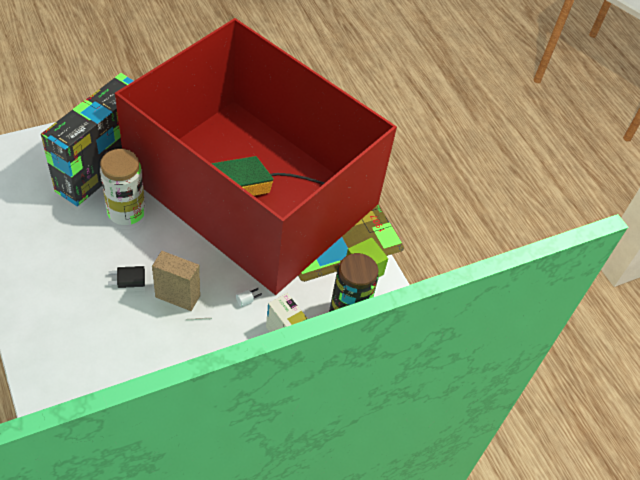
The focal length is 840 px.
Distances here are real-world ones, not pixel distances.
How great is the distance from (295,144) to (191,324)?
0.467 meters

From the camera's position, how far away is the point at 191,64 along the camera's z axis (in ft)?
5.245

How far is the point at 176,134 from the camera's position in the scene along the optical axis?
170.1 cm

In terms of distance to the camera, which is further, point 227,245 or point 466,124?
point 466,124

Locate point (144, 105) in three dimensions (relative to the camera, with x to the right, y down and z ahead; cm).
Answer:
(-32.4, -24.9, 156.0)

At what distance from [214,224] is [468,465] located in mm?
632

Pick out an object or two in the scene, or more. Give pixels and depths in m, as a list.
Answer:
- plug [246, 297]: 1.488 m

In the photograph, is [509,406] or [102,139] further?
[102,139]

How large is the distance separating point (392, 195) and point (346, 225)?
1.078 meters

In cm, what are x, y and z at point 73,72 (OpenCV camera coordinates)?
(-83.0, -56.4, 284.2)

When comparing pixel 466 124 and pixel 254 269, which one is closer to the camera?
pixel 254 269

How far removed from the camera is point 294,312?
141.1 cm

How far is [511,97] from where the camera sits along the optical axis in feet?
9.757

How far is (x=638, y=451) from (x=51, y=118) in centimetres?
200.5

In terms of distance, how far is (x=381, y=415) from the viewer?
111.5 cm

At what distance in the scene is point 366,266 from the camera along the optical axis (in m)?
1.397

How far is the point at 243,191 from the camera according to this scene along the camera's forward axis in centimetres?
137.5

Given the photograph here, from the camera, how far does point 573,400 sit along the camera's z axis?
2.283m
